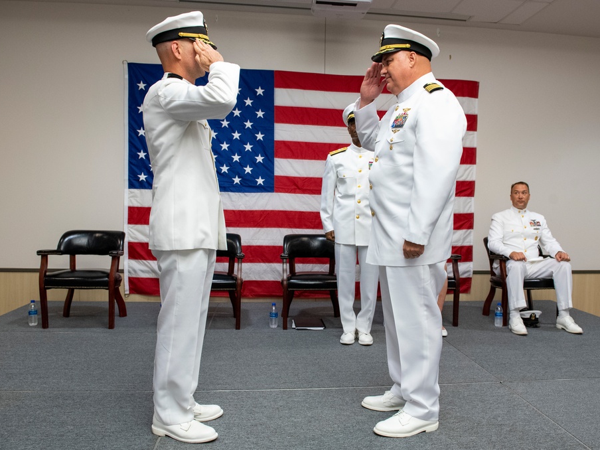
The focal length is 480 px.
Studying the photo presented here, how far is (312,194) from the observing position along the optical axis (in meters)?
5.22

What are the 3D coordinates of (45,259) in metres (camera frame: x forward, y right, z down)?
(4.20, -2.25, 0.31)

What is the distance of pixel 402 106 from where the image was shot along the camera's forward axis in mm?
2202

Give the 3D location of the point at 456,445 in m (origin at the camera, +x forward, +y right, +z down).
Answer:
(2.05, 0.68, 0.95)

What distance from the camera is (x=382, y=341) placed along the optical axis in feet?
12.4

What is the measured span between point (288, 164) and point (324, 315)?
5.48ft

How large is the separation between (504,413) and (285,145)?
11.6 feet

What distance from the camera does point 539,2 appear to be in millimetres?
4723

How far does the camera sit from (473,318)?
4.68 m

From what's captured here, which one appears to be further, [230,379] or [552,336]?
[552,336]

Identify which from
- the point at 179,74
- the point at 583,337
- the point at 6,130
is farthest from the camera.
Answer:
the point at 6,130

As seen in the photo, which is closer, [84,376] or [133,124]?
[84,376]

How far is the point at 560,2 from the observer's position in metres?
4.75

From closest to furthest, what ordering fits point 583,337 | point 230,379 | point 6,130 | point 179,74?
1. point 179,74
2. point 230,379
3. point 583,337
4. point 6,130

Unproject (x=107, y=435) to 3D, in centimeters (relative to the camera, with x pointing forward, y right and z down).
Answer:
(212, -86, 93)

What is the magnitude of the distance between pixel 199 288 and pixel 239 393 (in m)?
0.88

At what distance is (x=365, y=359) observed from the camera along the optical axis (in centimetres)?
329

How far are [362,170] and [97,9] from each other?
344 cm

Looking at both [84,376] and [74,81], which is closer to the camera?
[84,376]

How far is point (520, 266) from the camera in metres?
4.33

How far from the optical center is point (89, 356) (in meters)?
3.28

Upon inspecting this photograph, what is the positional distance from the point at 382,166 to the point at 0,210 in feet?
14.9

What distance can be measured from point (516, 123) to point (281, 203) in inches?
116
